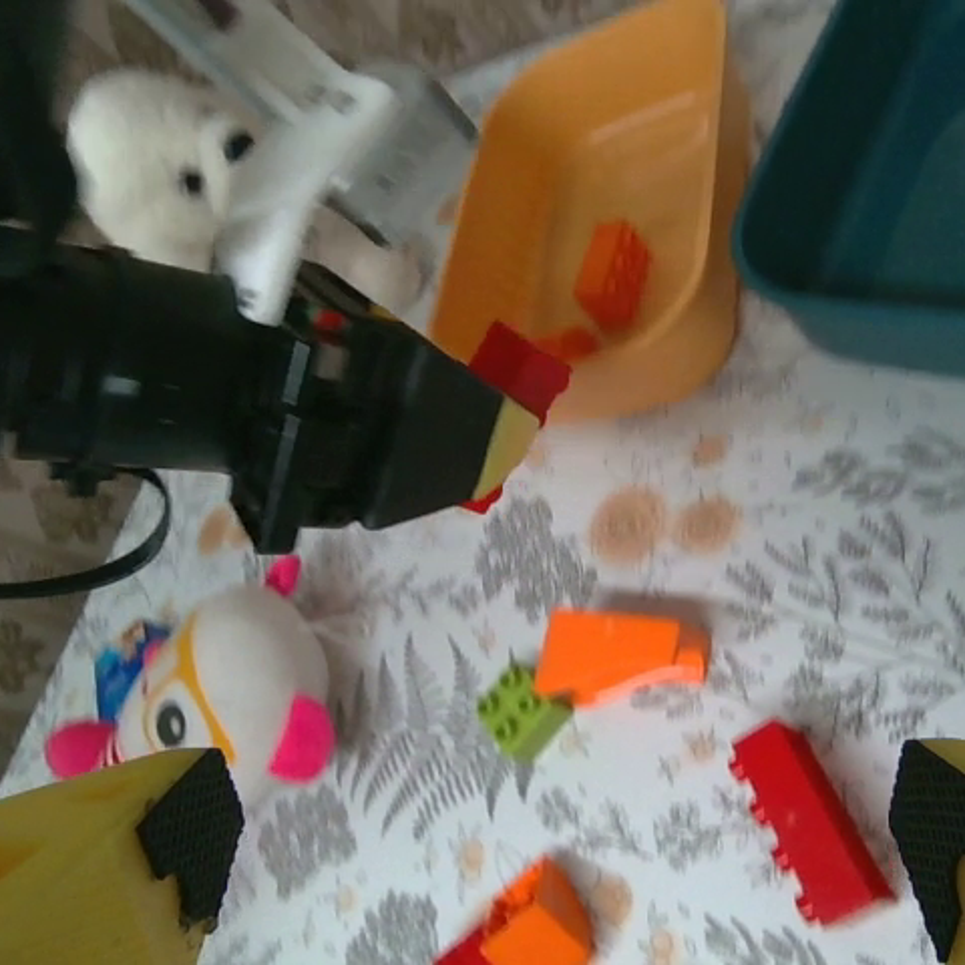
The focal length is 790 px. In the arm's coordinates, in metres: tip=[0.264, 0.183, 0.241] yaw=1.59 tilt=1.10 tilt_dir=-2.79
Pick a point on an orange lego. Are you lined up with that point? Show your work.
Orange lego: pixel (598, 654)
Where the gripper would land if lowered vertically: (943, 896)
Gap right in the image: about -0.104 m
Gap up in the image: about 0.094 m
Image right, in the arm's axes = (cos(yaw), sin(yaw)) = (cos(1.59), sin(1.59)) = (-0.019, 1.000)
Image up, in the arm's axes = (-sin(yaw), cos(yaw)) = (-1.000, -0.019)
Move = gap right * image right + gap up * image up = -0.104 * (-0.019, 1.000) + 0.094 * (-1.000, -0.019) = (-0.092, -0.106) m
Target = tip + move = (0.264, 0.183) + (-0.092, -0.106) = (0.172, 0.077) m
Length of the move = sqrt((-0.092)^2 + (-0.106)^2) = 0.140 m
Lined up (within 0.02 m)? 0.140 >= 0.02, so no
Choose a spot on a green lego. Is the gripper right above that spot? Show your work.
Green lego: pixel (521, 718)
Where the gripper would land if lowered vertically: (943, 896)
Gap right in the image: about -0.152 m
Gap up in the image: about 0.078 m
Image right, in the arm's axes = (cos(yaw), sin(yaw)) = (cos(1.59), sin(1.59)) = (-0.019, 1.000)
Image up, in the arm's axes = (-sin(yaw), cos(yaw)) = (-1.000, -0.019)
Move = gap right * image right + gap up * image up = -0.152 * (-0.019, 1.000) + 0.078 * (-1.000, -0.019) = (-0.075, -0.153) m
Target = tip + move = (0.264, 0.183) + (-0.075, -0.153) = (0.189, 0.030) m
Length of the move = sqrt((-0.075)^2 + (-0.153)^2) = 0.170 m
Lined up (within 0.02 m)? 0.170 >= 0.02, so no
